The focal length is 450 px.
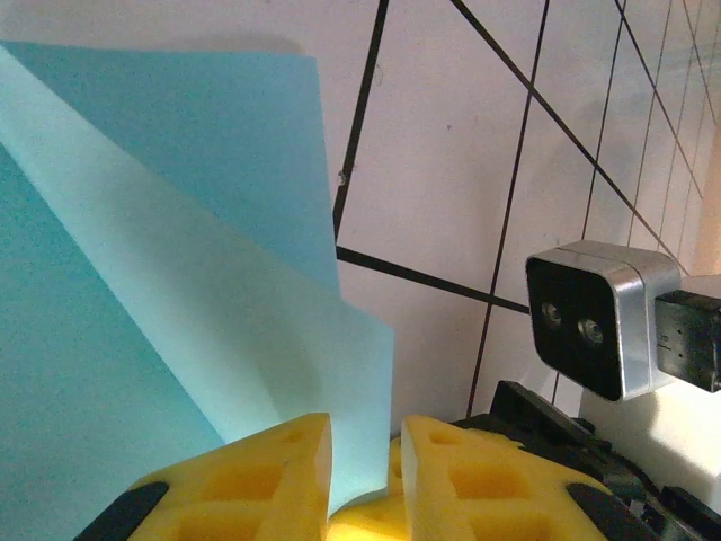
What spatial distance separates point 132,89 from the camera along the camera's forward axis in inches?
3.49

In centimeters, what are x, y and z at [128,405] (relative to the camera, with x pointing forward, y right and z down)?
(9.5, -4.9, 2.8)

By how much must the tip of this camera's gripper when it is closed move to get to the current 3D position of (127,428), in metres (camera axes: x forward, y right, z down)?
(0.002, -0.051, -0.001)

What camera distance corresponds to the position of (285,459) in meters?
0.072

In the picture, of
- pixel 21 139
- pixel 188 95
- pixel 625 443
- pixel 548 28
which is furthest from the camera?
pixel 548 28

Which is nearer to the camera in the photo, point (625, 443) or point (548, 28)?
point (625, 443)

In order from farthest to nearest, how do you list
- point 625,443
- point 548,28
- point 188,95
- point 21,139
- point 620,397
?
point 548,28
point 625,443
point 620,397
point 188,95
point 21,139

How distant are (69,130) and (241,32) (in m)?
0.045

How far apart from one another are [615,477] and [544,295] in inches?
2.19

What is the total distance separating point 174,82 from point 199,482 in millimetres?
79

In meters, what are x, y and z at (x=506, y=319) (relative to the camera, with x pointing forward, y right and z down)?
(0.214, 0.071, 0.022)

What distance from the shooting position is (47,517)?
8.6cm

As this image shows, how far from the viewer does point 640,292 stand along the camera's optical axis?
4.55 inches

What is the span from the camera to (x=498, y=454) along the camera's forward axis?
72 millimetres

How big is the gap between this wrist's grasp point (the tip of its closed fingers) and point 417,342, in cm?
7.5

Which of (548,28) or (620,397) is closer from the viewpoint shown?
(620,397)

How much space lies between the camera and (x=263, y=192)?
11.2 cm

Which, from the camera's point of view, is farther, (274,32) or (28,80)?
(274,32)

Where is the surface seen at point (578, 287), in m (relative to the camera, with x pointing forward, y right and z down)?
(0.129, 0.064, 0.004)

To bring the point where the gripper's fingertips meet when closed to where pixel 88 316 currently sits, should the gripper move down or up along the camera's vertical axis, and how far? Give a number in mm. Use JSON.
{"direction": "up", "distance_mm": 26}

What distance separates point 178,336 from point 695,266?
69.5cm

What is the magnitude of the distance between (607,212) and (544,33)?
0.145 meters

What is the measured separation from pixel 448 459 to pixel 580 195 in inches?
9.43

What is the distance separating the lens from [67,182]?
0.265 feet

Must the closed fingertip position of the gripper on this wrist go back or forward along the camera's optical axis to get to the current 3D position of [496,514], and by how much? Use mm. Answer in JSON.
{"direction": "back", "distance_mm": 36}

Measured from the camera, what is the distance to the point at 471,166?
0.584 ft

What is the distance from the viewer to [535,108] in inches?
8.34
